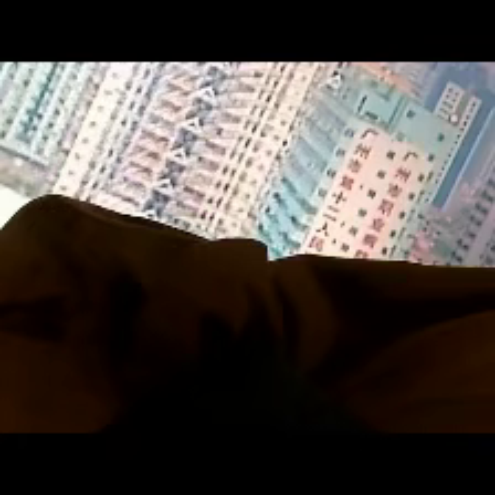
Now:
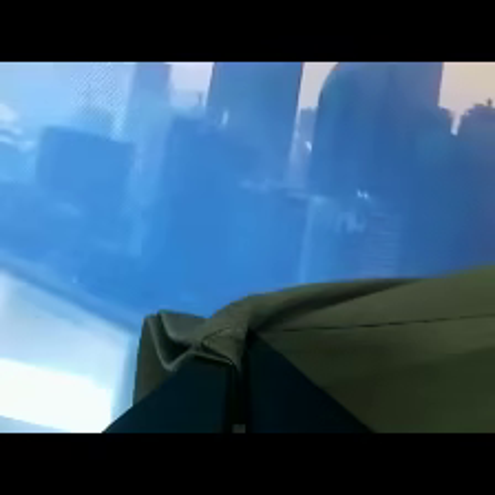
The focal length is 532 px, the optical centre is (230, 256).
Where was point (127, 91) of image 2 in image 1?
out of view
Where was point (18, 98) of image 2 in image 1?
out of view
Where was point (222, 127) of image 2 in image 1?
out of view
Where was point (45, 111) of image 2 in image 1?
out of view
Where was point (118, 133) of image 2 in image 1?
out of view
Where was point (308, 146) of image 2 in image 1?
out of view
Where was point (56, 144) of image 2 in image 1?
out of view
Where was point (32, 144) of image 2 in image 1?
out of view
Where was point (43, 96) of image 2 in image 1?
out of view
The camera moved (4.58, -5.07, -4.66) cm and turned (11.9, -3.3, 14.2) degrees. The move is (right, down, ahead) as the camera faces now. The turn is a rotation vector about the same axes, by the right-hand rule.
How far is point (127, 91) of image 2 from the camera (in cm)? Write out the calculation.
Same point in image 1: out of view, so can't triangulate
Estimated depth ≈ 29.0 cm
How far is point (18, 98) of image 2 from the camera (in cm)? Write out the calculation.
Same point in image 1: out of view, so can't triangulate
Estimated depth ≈ 28.4 cm
